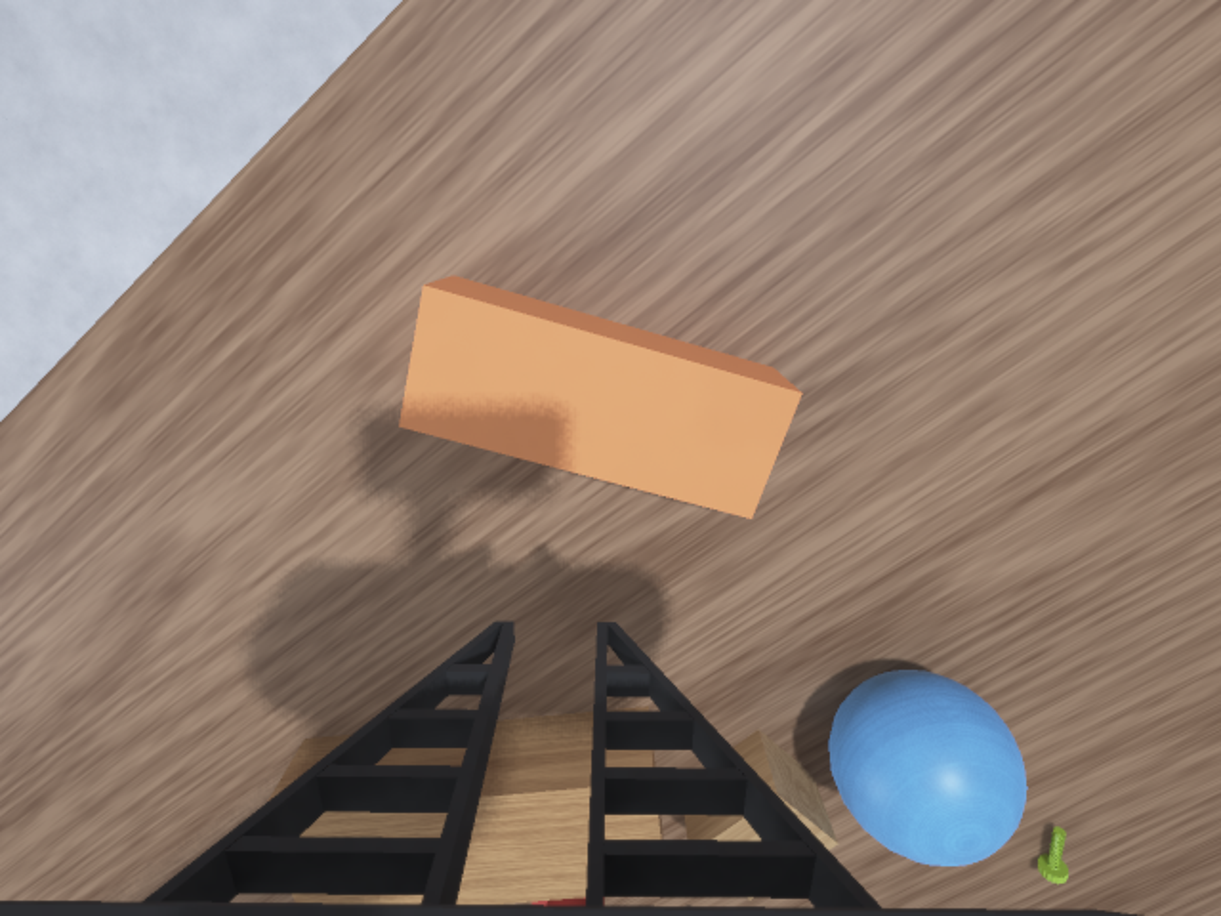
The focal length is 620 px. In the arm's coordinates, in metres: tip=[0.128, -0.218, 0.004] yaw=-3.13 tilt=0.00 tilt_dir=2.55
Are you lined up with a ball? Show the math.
Ball: pixel (928, 768)
Going straight down, the gripper lands at: (577, 467)
Offset right in the picture ≈ 0.118 m
Offset up in the picture ≈ -0.100 m
Picture right, in the arm's axes = (cos(yaw), sin(yaw)) = (cos(-3.13), sin(-3.13)) = (-1.000, -0.012)
Picture up, in the arm's axes = (-sin(yaw), cos(yaw)) = (0.012, -1.000)
Move = offset right × picture right + offset up × picture up = 0.118 × (-1.000, -0.012) + (-0.100) × (0.012, -1.000) = (-0.119, 0.099) m
New position = tip + move = (0.128, -0.218) + (-0.119, 0.099) = (0.009, -0.119) m
Distance to move = √((-0.119)² + 0.099²) = 0.155 m
Lined up (within 0.02 m)? 0.155 ≥ 0.02, so no
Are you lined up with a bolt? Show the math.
Bolt: pixel (1054, 861)
Going straight down, the gripper lands at: (577, 467)
Offset right in the picture ≈ 0.221 m
Offset up in the picture ≈ -0.210 m
Picture right, in the arm's axes = (cos(yaw), sin(yaw)) = (cos(-3.13), sin(-3.13)) = (-1.000, -0.012)
Picture up, in the arm's axes = (-sin(yaw), cos(yaw)) = (0.012, -1.000)
Move = offset right × picture right + offset up × picture up = 0.221 × (-1.000, -0.012) + (-0.210) × (0.012, -1.000) = (-0.224, 0.207) m
New position = tip + move = (0.128, -0.218) + (-0.224, 0.207) = (-0.096, -0.011) m
Distance to move = √((-0.224)² + 0.207²) = 0.305 m
Lined up (within 0.02 m)? 0.305 ≥ 0.02, so no
